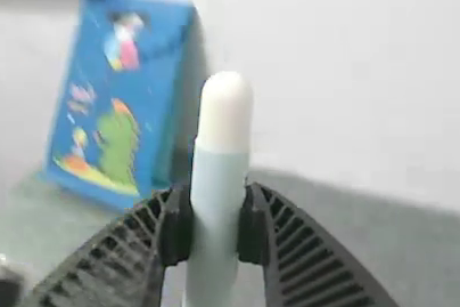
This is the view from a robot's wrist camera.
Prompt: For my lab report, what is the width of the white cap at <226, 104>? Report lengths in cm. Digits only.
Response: 1.2

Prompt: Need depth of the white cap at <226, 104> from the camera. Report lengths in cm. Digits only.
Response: 11.8

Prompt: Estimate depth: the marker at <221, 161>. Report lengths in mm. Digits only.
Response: 120

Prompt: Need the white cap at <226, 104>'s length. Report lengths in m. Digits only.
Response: 0.019

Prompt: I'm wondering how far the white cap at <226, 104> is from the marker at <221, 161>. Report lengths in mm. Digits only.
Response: 14

